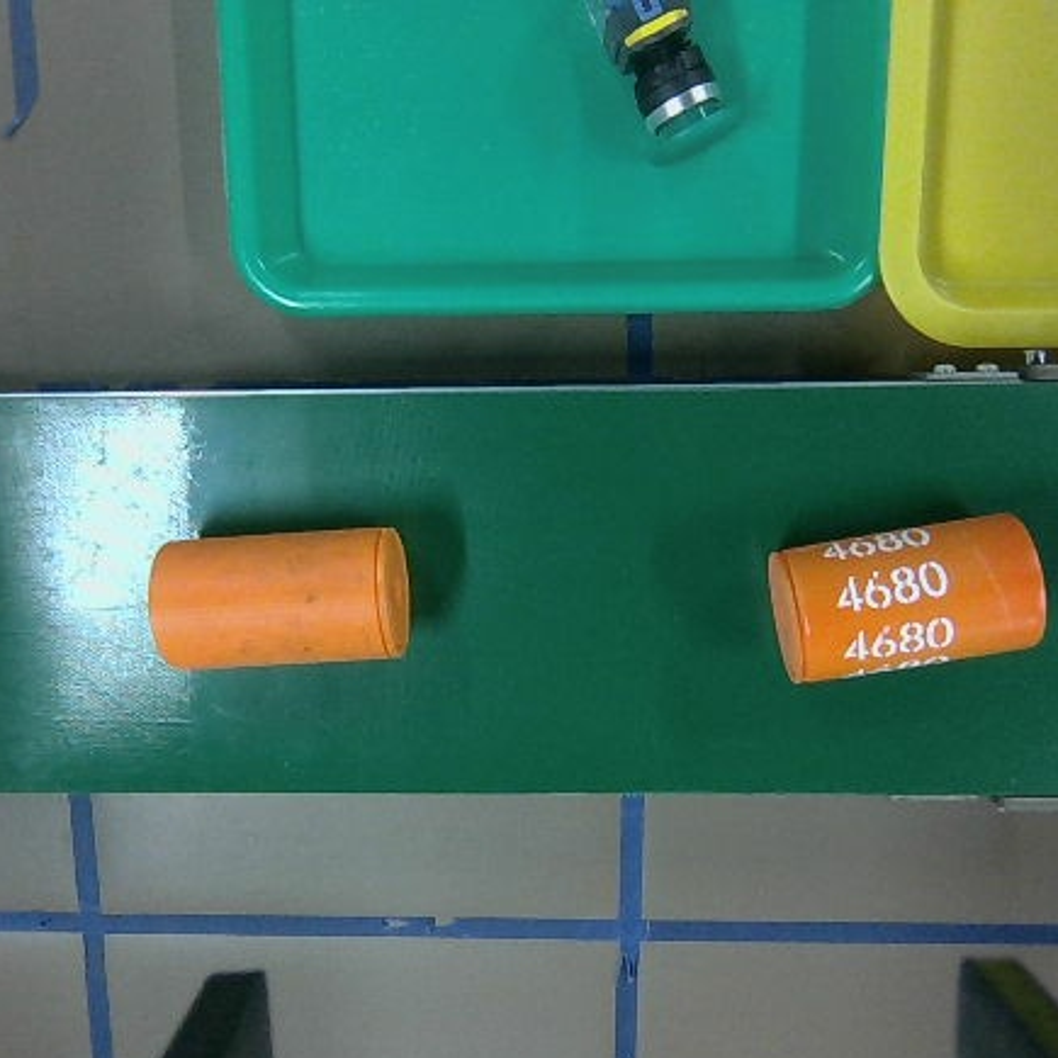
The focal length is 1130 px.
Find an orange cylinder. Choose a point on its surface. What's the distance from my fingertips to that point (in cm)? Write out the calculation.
Where the fingertips would meet: at (606, 991), depth ≈ 16.0 cm
Orange cylinder: at (937, 594), depth ≈ 37.6 cm
Ahead = object depth − fingertip depth = 37.6 − 16.0 = 21.6 cm
Right of the fingertips ≈ 12.6 cm
Down from the fingertips ≈ -5.4 cm
Distance = √(ahead² + right² + down²) = √(21.6² + 12.6² + (-5.4)²) = 25.6 cm
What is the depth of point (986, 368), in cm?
39.9
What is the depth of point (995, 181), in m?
0.440
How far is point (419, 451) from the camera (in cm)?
40.3
